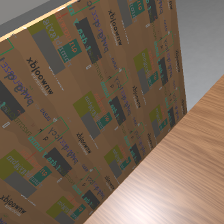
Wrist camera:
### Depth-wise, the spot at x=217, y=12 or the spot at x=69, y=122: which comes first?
the spot at x=69, y=122

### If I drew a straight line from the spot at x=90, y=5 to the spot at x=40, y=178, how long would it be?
37.3 cm

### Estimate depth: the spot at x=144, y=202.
23.8 cm

